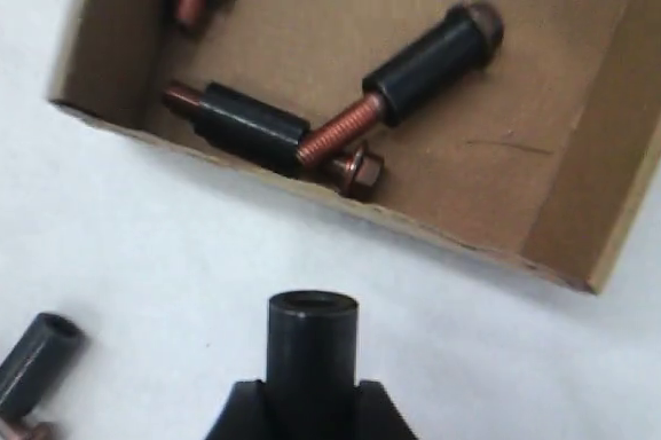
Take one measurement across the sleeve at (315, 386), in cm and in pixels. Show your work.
Real span: about 1.8 cm
Opposite edges: (262, 385), (354, 388)
Span in pixels = sqrt((354 - 262)^2 + (388 - 385)^2) = 92 px
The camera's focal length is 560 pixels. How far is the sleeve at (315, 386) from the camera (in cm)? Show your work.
Distance = focal length * real span / span in pixels = 560 * 1.8 / 92 = 11.0 cm
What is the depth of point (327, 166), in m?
0.19
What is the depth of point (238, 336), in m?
0.21
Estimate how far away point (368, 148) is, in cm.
19.0
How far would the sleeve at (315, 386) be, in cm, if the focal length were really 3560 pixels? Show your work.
Distance = focal length * real span / span in pixels = 3560 * 1.8 / 92 = 69.7 cm
